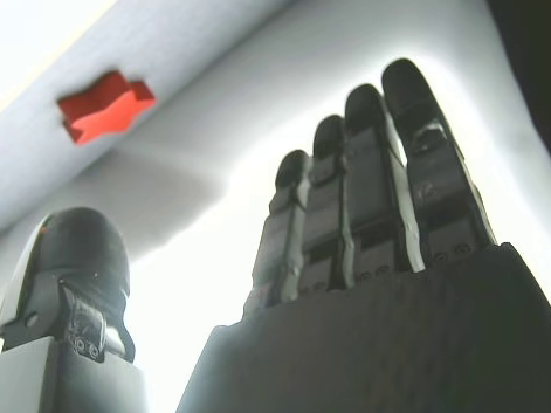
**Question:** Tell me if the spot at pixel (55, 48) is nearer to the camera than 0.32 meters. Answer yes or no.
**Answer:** Yes

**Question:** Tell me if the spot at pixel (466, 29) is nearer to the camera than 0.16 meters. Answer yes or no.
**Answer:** No

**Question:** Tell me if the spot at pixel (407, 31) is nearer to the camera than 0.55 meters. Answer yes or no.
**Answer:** Yes

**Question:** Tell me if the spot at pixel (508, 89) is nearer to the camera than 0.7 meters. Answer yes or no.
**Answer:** Yes

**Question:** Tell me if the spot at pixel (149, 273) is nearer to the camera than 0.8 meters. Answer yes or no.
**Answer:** Yes

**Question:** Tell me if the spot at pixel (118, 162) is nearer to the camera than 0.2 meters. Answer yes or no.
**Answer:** No

